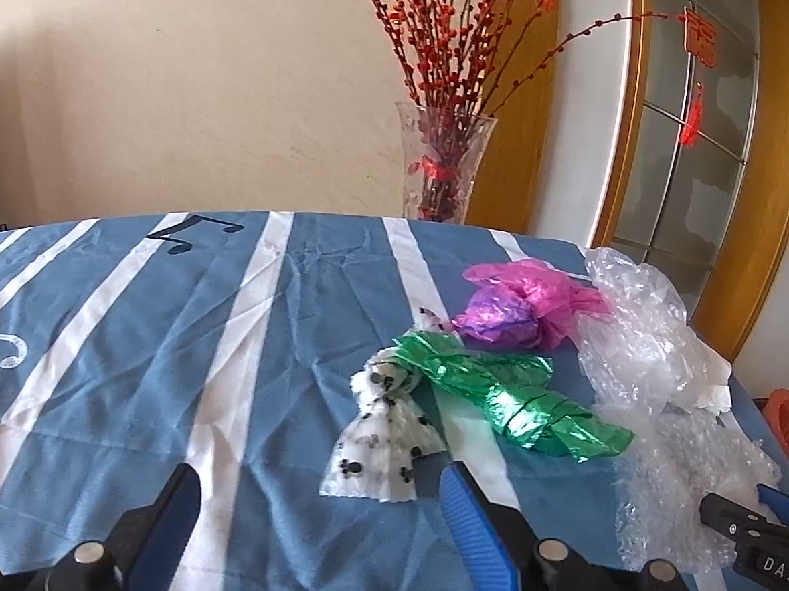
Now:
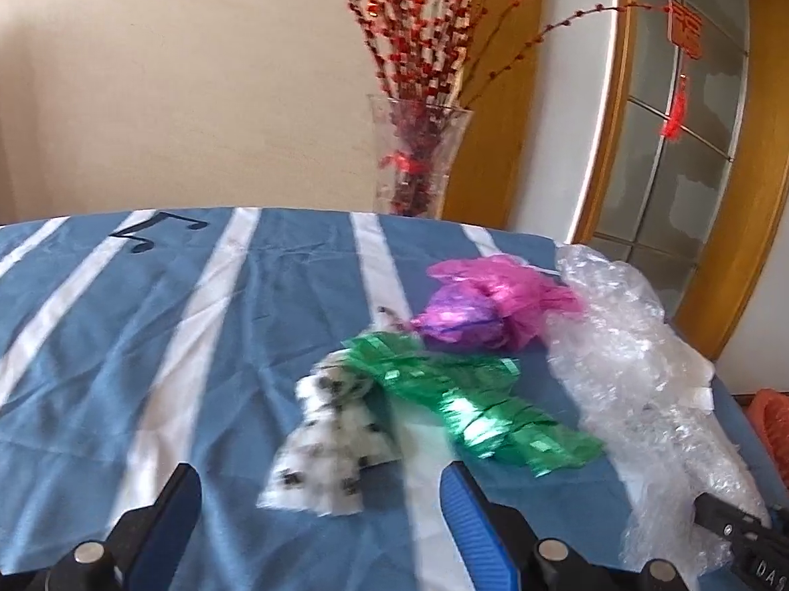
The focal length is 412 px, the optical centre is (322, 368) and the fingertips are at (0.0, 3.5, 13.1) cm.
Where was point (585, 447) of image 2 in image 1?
[617, 438]
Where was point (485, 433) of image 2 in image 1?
[526, 425]
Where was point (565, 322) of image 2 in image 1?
[593, 323]
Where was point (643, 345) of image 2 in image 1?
[665, 348]
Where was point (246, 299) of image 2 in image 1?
[290, 300]
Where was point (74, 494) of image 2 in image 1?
[130, 486]
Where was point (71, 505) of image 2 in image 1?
[128, 498]
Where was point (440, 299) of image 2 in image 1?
[479, 300]
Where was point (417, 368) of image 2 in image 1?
[462, 365]
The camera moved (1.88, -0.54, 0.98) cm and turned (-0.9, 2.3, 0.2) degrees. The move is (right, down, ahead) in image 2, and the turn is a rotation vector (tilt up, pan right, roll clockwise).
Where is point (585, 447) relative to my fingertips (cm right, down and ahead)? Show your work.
Same point in image 1: (617, 438)
Lens distortion: too large to triangulate
Depth ≈ 16.2 cm
Right of the camera ≈ 12.3 cm
Down from the camera ≈ 3.7 cm
Offset = (right, down, depth) - fingertips = (12.3, 3.7, 16.2) - (0.0, 3.5, 13.1) = (12.3, 0.2, 3.1) cm
Between the fingers? no
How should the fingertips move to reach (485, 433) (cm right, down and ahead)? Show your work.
Same point in image 1: (526, 425)
Lens distortion: too large to triangulate
Depth ≈ 18.4 cm
Right of the camera ≈ 7.8 cm
Down from the camera ≈ 3.1 cm
Offset = (right, down, depth) - fingertips = (7.8, 3.1, 18.4) - (0.0, 3.5, 13.1) = (7.8, -0.4, 5.3) cm
Between the fingers? no
